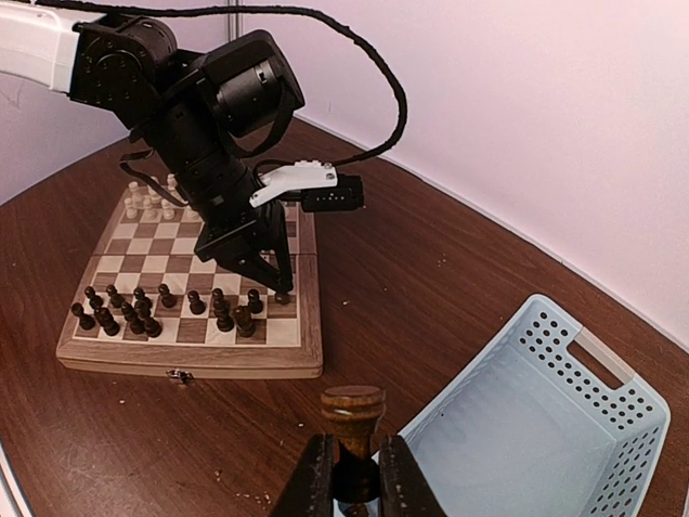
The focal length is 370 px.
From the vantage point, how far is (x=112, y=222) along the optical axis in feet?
1.423

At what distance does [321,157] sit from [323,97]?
0.168 meters

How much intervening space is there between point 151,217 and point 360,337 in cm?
31.4

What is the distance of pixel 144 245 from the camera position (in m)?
0.412

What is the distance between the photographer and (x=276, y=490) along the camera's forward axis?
0.270 m

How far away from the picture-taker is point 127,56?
0.184m

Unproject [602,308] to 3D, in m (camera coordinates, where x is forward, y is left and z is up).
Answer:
(0.448, -0.381, -0.074)

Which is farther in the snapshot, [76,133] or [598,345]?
[76,133]

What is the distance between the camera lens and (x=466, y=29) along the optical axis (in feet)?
1.479

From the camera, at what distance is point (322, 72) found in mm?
669

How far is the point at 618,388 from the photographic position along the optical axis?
0.970 ft

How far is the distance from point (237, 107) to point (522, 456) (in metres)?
0.401

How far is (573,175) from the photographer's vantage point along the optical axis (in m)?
0.460

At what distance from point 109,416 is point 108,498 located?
0.270 feet

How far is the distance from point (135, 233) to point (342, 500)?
44.6 centimetres

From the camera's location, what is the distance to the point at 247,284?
0.392m

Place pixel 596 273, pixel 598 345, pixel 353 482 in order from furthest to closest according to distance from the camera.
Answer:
pixel 596 273 → pixel 598 345 → pixel 353 482

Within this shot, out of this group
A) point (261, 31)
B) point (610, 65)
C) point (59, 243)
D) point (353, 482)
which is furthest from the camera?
point (59, 243)

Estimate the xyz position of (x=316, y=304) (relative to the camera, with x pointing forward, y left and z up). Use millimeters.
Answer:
(384, 29, -48)

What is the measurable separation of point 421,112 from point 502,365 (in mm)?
424

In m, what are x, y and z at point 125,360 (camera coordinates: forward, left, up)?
(0.309, 0.216, -0.100)

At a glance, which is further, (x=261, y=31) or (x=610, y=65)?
(x=610, y=65)

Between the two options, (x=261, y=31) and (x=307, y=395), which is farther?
(x=307, y=395)
